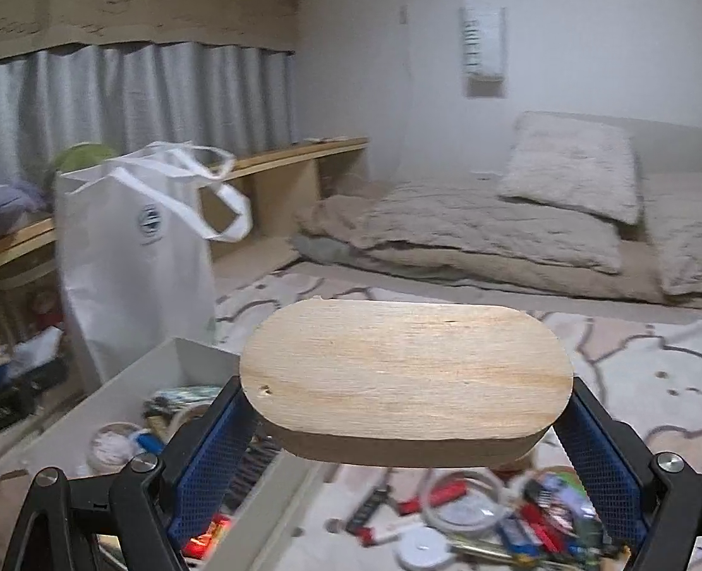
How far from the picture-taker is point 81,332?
41.3 centimetres

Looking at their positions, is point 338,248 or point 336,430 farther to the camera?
point 338,248

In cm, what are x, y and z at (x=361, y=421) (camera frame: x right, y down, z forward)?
(0.2, 3.2, 8.9)

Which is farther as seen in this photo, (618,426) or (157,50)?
(157,50)

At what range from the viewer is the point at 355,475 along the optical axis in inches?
17.32

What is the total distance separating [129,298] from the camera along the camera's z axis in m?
0.475

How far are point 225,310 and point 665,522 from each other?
84.0 cm

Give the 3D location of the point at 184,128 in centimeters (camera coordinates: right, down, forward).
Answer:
(-51.2, -45.6, 102.6)

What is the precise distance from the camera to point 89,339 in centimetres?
41.7

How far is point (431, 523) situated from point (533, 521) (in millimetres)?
105

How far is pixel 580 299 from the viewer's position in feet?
2.468

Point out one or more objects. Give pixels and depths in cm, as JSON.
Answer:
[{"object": "container", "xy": [151, 365], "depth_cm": 48.8}, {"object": "white tote bag", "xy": [136, 251], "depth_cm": 47.7}, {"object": "wooden oval board", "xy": [407, 377], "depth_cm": 9.5}]

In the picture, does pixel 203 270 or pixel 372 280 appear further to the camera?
pixel 372 280

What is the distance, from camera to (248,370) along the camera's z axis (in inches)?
3.96

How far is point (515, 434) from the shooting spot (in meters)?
0.082

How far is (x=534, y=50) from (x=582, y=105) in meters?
0.231

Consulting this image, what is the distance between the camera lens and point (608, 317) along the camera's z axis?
2.105 ft

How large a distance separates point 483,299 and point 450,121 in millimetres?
701
